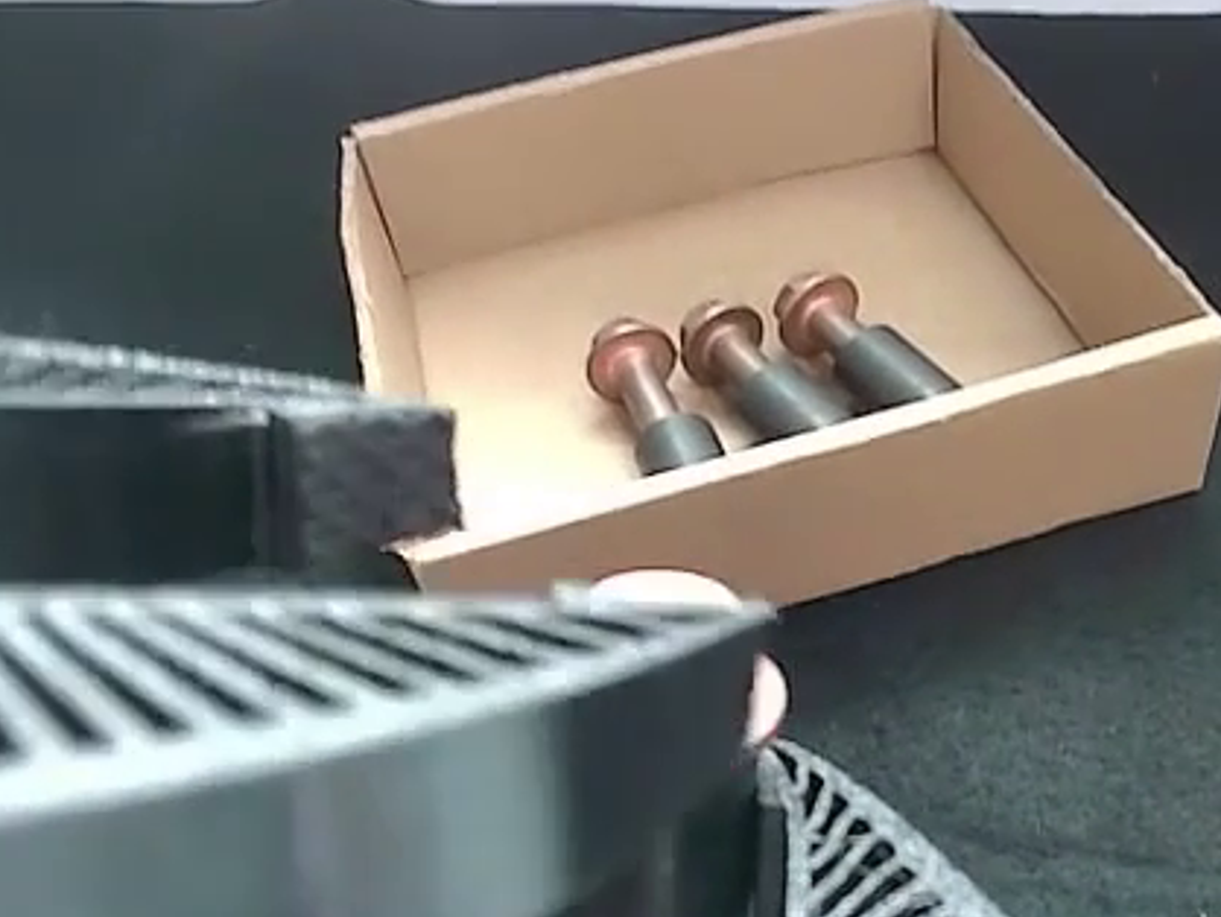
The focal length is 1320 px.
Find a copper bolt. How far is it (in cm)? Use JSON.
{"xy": [635, 357], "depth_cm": 31.7}
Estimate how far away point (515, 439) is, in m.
0.322
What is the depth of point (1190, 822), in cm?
22.8
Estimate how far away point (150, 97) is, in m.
0.501
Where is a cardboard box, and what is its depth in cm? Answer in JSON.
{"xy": [854, 141], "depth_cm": 36.9}
